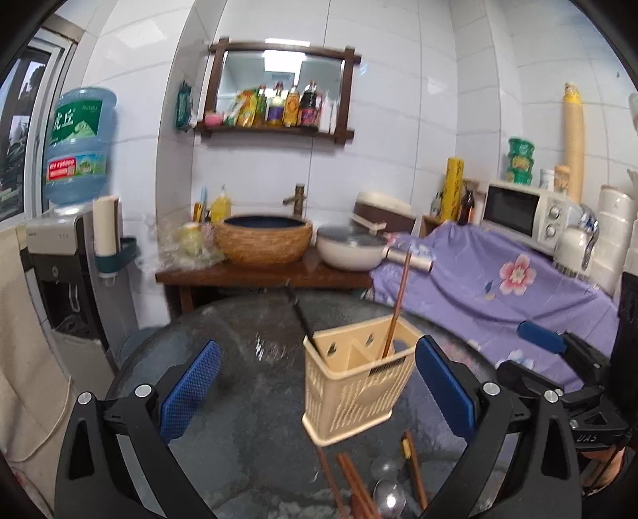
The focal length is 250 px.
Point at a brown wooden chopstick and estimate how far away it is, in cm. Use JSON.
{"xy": [319, 451], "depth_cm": 26.8}
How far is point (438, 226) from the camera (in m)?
1.260
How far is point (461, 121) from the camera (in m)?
1.123
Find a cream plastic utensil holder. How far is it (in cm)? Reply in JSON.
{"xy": [353, 390], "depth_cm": 24.2}
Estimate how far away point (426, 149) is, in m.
1.213
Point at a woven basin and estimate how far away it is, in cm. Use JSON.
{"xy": [251, 240], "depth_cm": 79.5}
